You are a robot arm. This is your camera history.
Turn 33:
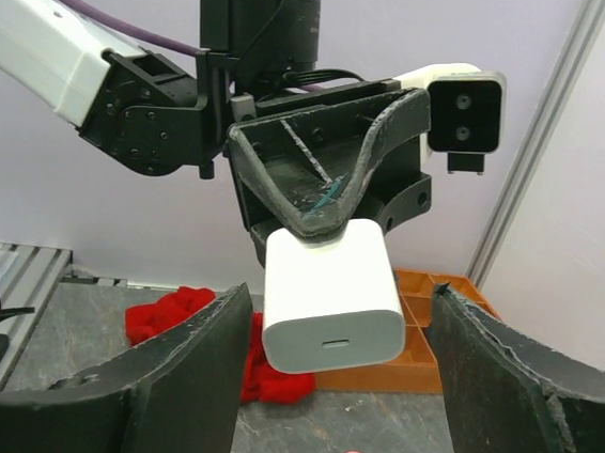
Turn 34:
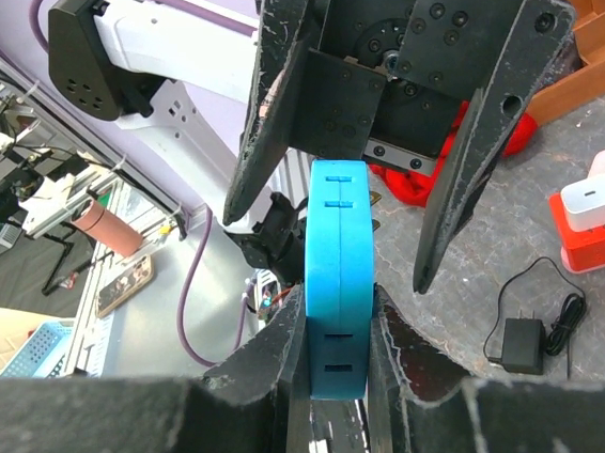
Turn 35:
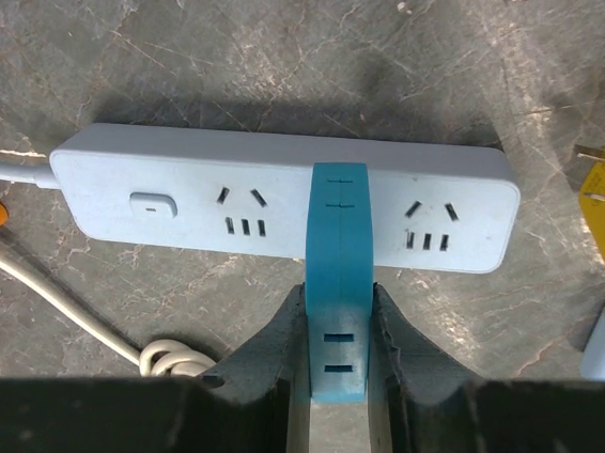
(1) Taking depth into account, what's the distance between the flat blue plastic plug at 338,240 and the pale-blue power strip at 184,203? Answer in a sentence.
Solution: It's about 88 mm.
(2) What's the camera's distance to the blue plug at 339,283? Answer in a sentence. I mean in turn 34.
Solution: The camera is 110 mm from the blue plug at 339,283.
